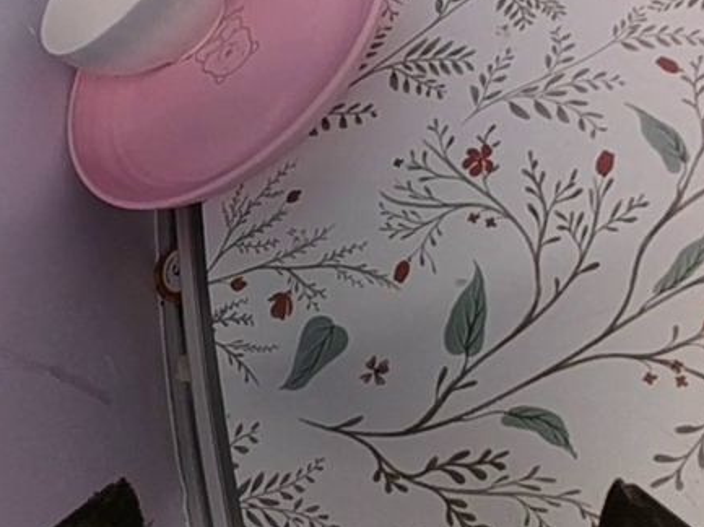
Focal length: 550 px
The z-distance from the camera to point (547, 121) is 0.196 m.
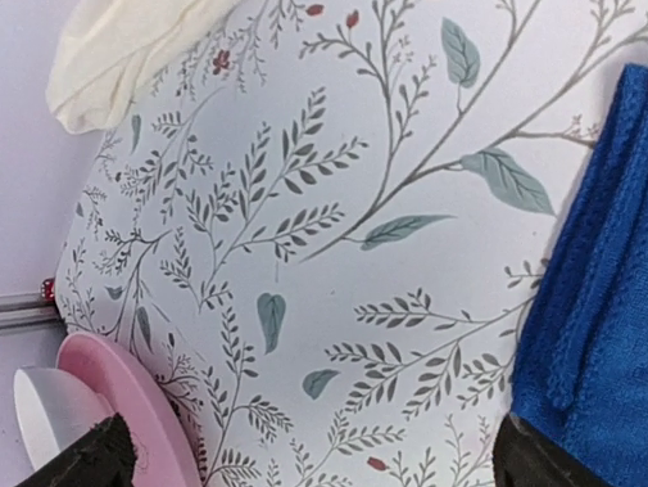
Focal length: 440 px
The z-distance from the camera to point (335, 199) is 0.190 m.
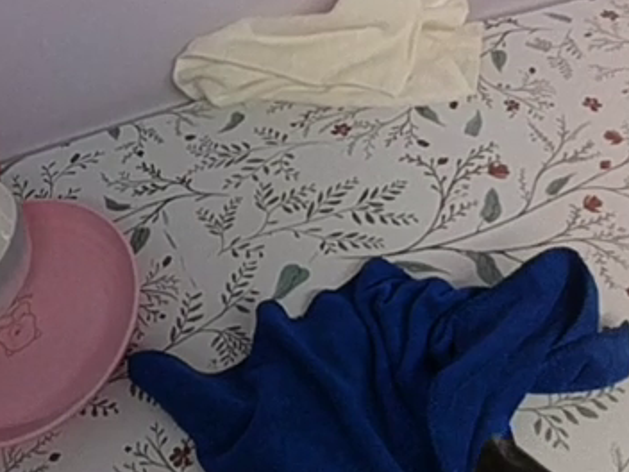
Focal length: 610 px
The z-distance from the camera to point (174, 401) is 0.328 m.
